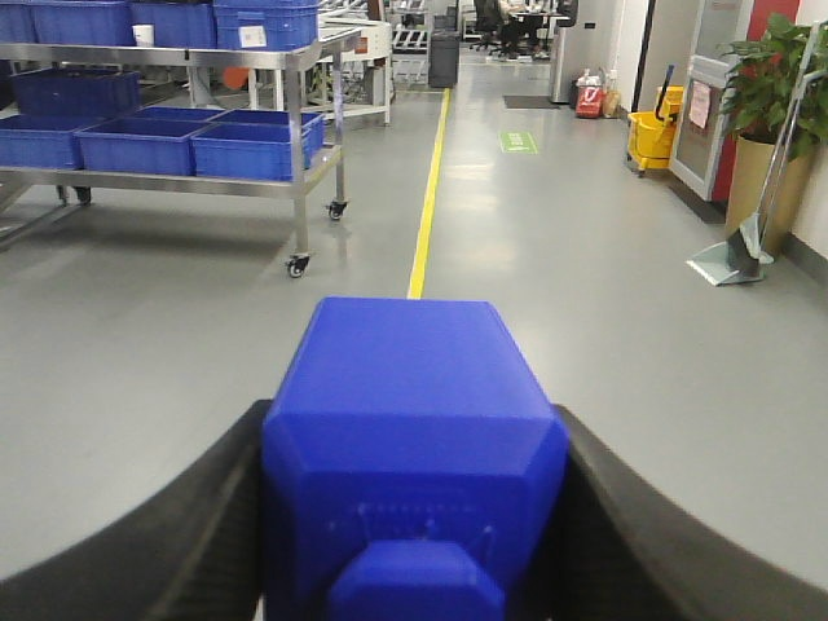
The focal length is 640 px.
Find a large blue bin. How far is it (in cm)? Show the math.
Location: (412, 426)
Edge pixels: (263, 460), (564, 456)
Size in pixels = sqrt((564 - 263)^2 + (460 - 456)^2) = 301 px
Real size ≈ 4.4 cm
Distance = focal length * real size / size in pixels = 640 * 4.4 / 301 = 9.4 cm
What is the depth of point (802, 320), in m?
2.394
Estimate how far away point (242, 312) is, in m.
2.332
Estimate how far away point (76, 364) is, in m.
2.017
